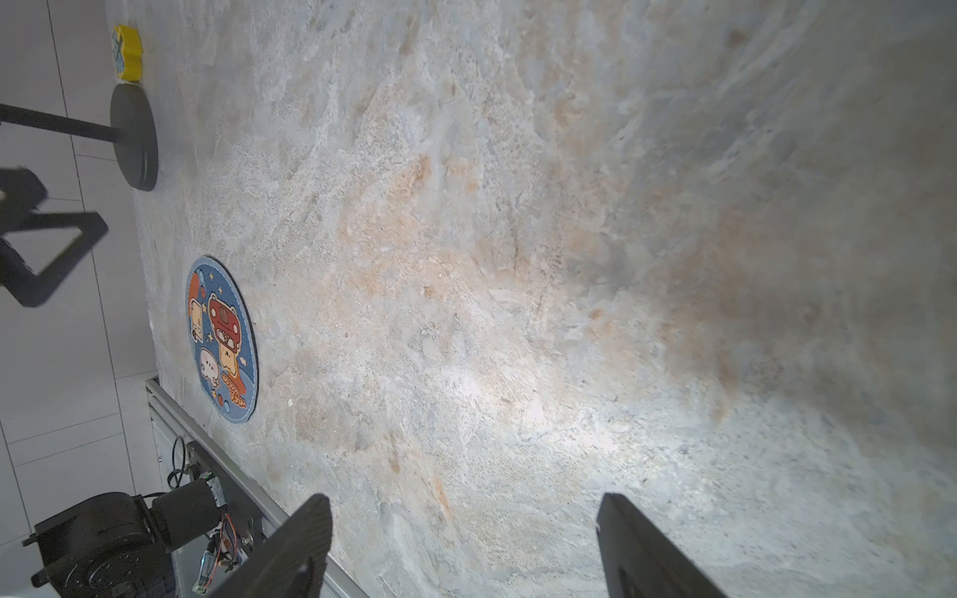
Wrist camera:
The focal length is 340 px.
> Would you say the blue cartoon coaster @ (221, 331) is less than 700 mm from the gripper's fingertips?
Yes.
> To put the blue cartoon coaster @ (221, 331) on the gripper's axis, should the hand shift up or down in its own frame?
Down.
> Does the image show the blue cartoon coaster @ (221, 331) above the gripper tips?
Yes.
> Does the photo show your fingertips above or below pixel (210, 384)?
Below.
